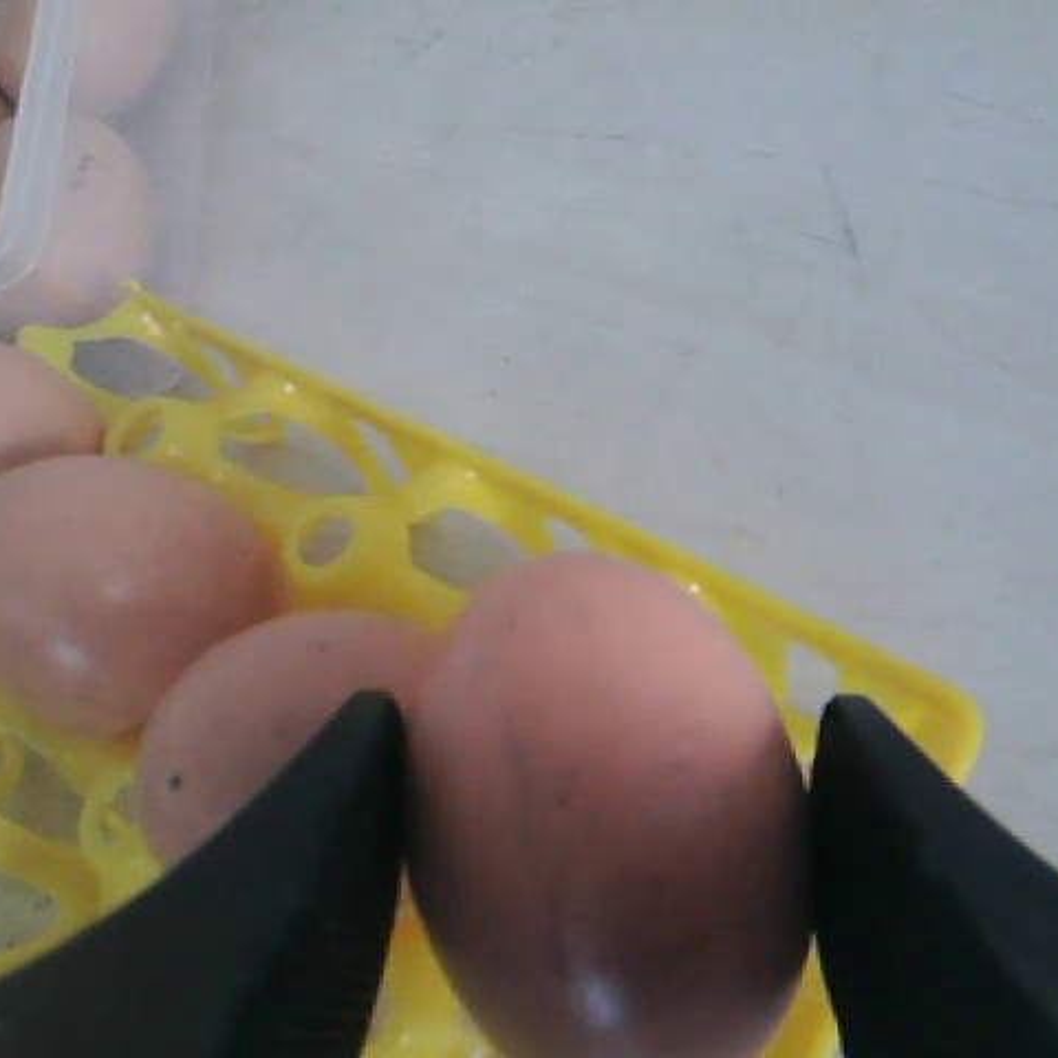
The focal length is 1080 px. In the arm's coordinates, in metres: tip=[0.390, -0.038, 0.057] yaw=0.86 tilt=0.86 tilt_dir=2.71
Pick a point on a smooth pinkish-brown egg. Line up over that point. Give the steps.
Smooth pinkish-brown egg: at (600, 640)
Where the gripper would land: (614, 773)
Gap right in the image ≈ 0.003 m
Gap up in the image ≈ 0.010 m
Image right, in the arm's axes = (cos(yaw), sin(yaw)) = (cos(0.86), sin(0.86)) = (0.652, 0.758)
Image up, in the arm's axes = (-sin(yaw), cos(yaw)) = (-0.758, 0.652)
Move = gap right × image right + gap up × image up = 0.003 × (0.652, 0.758) + 0.010 × (-0.758, 0.652) = (-0.006, 0.009) m
Target = tip + move = (0.390, -0.038) + (-0.006, 0.009) = (0.384, -0.029) m
Length of the move = √((-0.006)² + 0.009²) = 0.011 m
Lined up before moving (within 0.02 m)? 0.011 < 0.02, so yes
